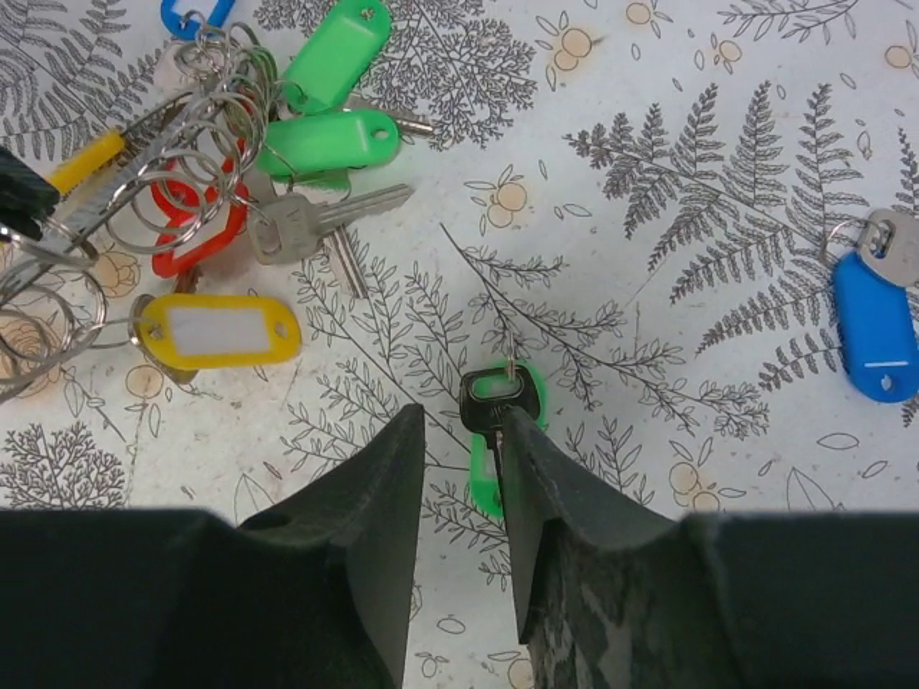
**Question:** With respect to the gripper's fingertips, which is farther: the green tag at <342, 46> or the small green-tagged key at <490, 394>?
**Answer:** The green tag.

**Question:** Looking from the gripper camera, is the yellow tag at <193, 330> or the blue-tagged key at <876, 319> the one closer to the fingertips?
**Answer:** The yellow tag.

